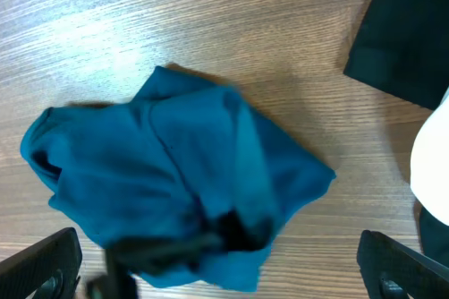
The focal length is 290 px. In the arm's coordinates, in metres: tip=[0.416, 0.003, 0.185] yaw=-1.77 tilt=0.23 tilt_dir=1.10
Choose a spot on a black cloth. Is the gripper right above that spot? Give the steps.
Black cloth: pixel (426, 30)
Where the gripper would land: (272, 101)
Error right in the image ≈ 0.111 m
Error up in the image ≈ 0.064 m
Image right, in the arm's axes = (cos(yaw), sin(yaw)) = (cos(-1.77), sin(-1.77)) = (-0.198, -0.980)
Image up, in the arm's axes = (-sin(yaw), cos(yaw)) = (0.980, -0.198)
Move = error right × image right + error up × image up = 0.111 × (-0.198, -0.980) + 0.064 × (0.980, -0.198) = (0.041, -0.121) m
Target = tip + move = (0.416, 0.003) + (0.041, -0.121) = (0.457, -0.118) m
Length of the move = √(0.041² + (-0.121)²) = 0.128 m
Lined up (within 0.02 m)? 0.128 ≥ 0.02, so no
